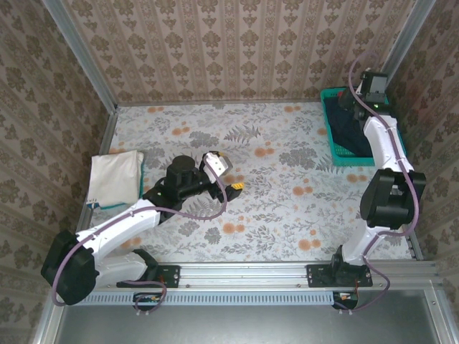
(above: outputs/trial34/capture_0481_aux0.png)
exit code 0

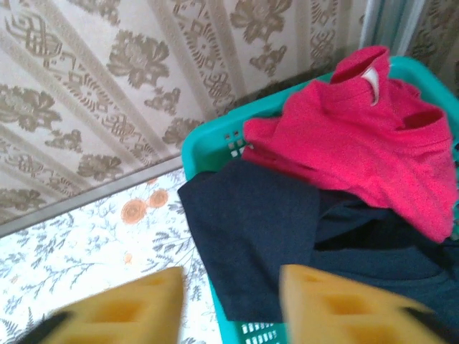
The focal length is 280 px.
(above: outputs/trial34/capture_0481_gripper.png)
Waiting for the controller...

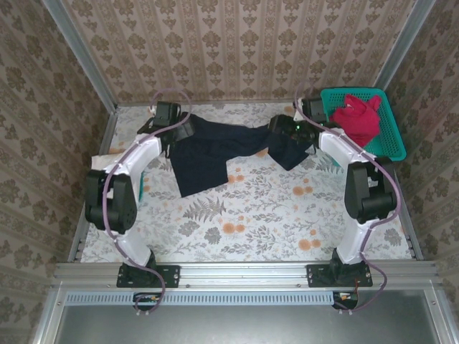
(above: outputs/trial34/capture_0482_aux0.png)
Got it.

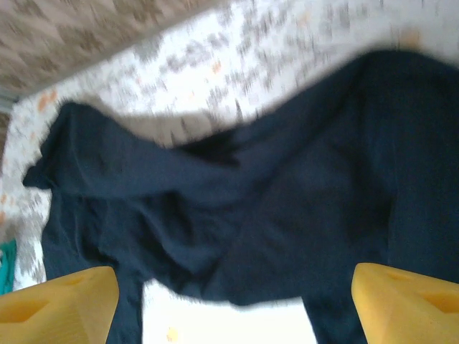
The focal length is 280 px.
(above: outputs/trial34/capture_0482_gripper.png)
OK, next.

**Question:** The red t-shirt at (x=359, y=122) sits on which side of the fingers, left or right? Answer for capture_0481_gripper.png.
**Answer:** right

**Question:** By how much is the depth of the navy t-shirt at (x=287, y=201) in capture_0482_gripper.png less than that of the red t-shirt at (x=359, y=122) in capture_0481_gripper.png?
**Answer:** 6.0 cm

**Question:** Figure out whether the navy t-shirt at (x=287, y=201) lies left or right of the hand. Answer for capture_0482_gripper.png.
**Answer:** right

